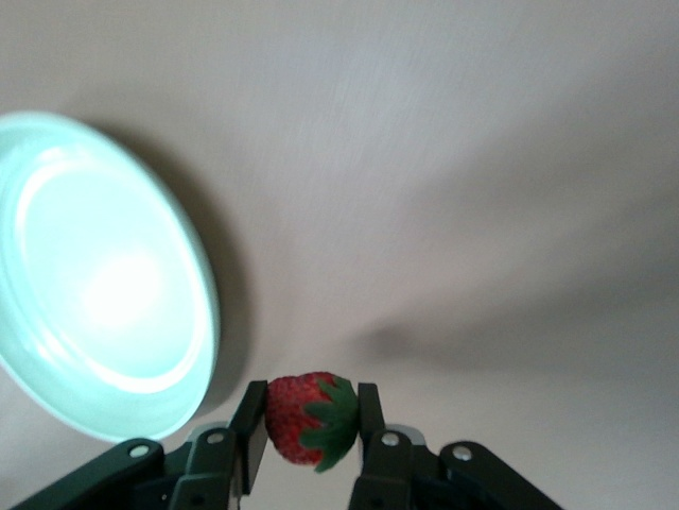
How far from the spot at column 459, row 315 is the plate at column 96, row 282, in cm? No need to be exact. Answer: About 21cm.
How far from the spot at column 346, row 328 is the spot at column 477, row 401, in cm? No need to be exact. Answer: About 7cm.
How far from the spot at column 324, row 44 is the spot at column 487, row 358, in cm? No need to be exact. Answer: About 16cm.
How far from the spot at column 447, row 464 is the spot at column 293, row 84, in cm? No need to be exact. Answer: About 16cm.
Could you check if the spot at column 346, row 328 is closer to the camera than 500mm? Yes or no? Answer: Yes
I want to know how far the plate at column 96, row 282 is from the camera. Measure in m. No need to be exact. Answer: Close to 0.25m.
